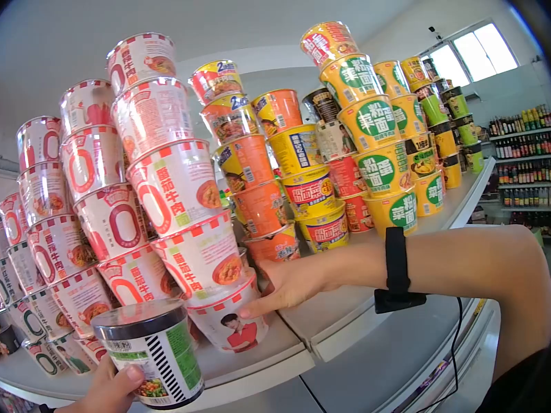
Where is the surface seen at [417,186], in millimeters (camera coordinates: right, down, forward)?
(394, -57, 490)

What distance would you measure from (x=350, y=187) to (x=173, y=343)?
0.563 m

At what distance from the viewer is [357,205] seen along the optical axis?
570 millimetres

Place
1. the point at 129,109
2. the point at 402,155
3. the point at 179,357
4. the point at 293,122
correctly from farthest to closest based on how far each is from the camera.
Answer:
the point at 293,122 → the point at 402,155 → the point at 129,109 → the point at 179,357

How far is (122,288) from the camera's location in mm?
254

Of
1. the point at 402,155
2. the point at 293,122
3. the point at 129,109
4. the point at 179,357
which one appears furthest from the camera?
the point at 293,122

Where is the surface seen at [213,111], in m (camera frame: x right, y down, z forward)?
(-0.140, -0.222, 0.442)

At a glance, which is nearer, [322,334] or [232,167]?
[322,334]

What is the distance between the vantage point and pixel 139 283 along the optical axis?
260 millimetres

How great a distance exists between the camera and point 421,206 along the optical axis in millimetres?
485

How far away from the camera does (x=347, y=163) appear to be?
558mm

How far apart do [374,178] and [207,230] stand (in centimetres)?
37.1

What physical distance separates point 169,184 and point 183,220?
0.156ft

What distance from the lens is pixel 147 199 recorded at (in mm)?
240

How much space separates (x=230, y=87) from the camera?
0.445m

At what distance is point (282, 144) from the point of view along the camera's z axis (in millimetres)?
498

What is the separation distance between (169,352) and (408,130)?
24.91 inches

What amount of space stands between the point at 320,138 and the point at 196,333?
22.79 inches

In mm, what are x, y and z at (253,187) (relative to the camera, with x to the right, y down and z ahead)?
(-48, -42, 464)

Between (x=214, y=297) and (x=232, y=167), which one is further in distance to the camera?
(x=232, y=167)

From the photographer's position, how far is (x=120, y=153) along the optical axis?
0.936ft

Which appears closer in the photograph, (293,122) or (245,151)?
(245,151)

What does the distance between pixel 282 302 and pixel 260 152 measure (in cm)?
33.7
